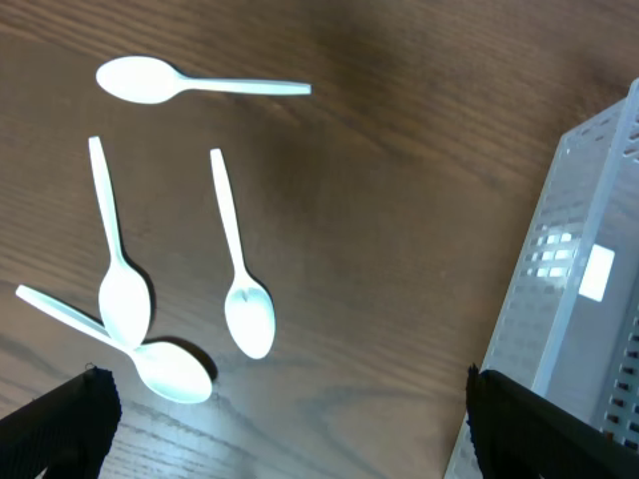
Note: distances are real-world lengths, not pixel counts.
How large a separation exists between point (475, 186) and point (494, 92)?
0.09 metres

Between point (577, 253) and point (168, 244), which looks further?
point (168, 244)

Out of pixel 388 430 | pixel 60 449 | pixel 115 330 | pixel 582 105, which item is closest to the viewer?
pixel 60 449

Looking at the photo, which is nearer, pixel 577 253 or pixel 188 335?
pixel 577 253

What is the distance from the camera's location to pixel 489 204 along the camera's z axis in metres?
0.38

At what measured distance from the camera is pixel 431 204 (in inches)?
14.59

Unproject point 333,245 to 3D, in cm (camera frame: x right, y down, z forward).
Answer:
(1.1, 0.5, 35.5)

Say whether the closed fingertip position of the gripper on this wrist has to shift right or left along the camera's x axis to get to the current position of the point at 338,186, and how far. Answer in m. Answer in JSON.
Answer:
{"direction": "right", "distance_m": 0.023}

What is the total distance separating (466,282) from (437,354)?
6.4 cm

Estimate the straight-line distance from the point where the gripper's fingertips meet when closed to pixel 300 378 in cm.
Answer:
25.8

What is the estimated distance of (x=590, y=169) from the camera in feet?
1.05

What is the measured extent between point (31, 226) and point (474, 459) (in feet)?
1.25

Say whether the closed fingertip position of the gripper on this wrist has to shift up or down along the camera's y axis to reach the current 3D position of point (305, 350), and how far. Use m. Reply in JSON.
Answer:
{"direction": "down", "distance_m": 0.055}

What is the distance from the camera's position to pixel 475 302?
1.212 ft

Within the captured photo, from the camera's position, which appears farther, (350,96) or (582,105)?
(582,105)

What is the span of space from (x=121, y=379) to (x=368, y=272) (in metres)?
0.21

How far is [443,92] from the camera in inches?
15.01

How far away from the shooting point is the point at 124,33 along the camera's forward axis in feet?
1.13

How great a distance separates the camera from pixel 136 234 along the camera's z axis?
13.05 inches

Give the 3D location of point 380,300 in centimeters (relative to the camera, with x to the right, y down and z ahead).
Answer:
(4.8, 4.9, 35.6)

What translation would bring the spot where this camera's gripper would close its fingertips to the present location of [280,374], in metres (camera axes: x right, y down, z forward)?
(-0.024, 0.073, 0.244)

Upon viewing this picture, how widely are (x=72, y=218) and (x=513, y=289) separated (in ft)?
1.18

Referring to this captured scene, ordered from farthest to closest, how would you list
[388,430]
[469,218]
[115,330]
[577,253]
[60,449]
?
[469,218], [388,430], [115,330], [577,253], [60,449]

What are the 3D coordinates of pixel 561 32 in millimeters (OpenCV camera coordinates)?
(218, -187, 404)

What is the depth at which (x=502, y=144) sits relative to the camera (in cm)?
38.5

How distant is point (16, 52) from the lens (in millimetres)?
329

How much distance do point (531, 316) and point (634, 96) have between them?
0.17 meters
